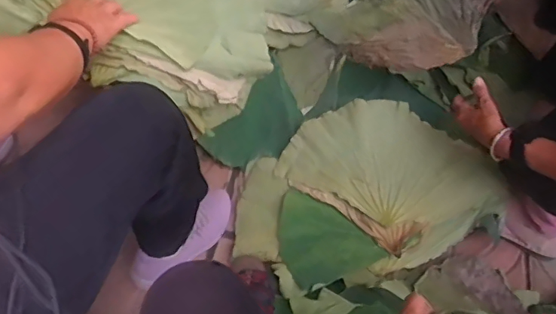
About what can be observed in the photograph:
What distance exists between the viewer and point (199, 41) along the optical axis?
0.810 metres

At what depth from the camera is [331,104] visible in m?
1.110

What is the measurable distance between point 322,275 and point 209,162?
1.079 feet

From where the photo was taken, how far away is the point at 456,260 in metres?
0.944

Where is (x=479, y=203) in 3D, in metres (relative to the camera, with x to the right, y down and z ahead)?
(0.392, 0.090, 0.996)

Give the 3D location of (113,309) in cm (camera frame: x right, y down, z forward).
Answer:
(-28.1, 26.0, 87.5)

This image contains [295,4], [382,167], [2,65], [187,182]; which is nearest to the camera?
[2,65]

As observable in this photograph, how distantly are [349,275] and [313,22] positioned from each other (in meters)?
0.609

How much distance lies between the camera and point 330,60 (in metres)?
1.221

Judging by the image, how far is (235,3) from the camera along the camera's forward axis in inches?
33.75

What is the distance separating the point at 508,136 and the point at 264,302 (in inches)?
18.69

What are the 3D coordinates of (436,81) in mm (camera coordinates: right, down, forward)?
(363, -172, 1175)

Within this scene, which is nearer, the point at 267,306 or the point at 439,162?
the point at 267,306

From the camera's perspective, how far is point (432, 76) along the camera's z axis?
1.175 m

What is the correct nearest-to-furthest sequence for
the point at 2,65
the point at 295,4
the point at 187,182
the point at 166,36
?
the point at 2,65 → the point at 187,182 → the point at 166,36 → the point at 295,4

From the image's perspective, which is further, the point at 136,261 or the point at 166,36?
the point at 136,261

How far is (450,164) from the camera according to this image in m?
1.042

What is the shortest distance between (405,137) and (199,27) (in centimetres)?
48.2

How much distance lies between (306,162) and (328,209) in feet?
0.355

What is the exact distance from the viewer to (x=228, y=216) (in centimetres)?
100.1

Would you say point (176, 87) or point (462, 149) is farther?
point (462, 149)

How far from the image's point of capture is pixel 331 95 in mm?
1112

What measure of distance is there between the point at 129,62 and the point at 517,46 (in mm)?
881
